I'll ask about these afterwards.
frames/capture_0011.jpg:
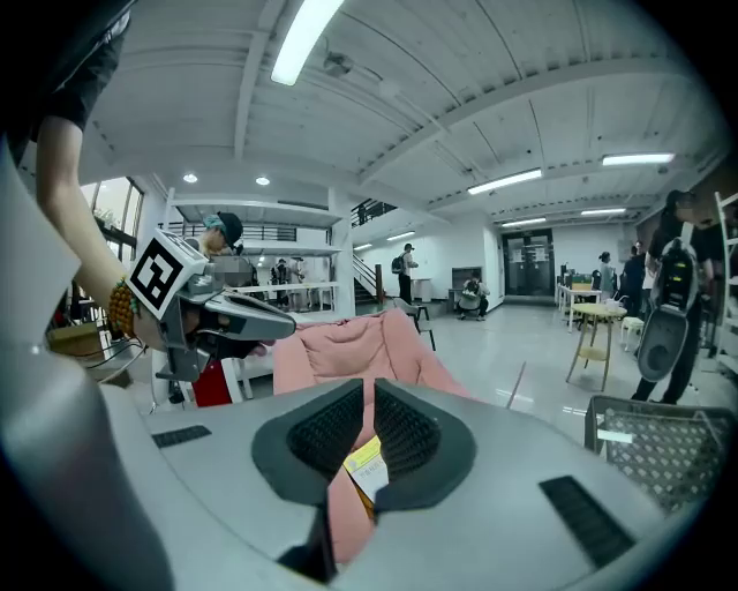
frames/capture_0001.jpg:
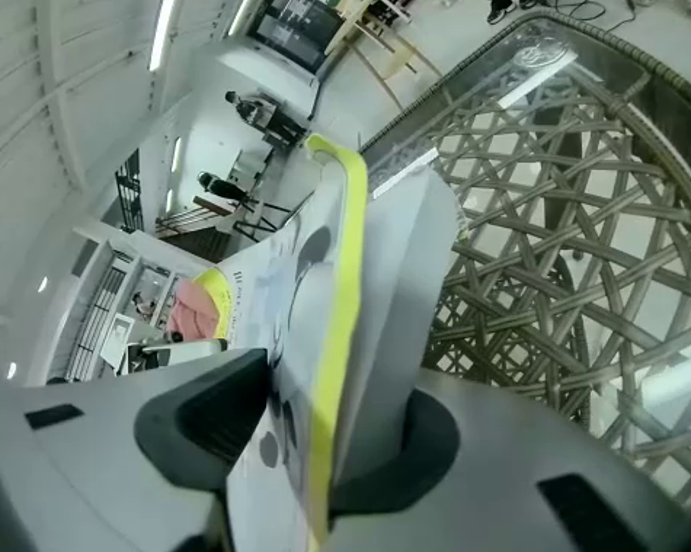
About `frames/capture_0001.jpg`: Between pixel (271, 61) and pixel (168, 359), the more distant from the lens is pixel (271, 61).
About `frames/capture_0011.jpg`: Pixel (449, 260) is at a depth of 4.8 meters.
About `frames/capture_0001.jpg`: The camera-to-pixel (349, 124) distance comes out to 2.1 meters.
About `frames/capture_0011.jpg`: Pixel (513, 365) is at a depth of 1.6 meters.
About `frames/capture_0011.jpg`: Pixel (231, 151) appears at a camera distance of 1.6 meters.
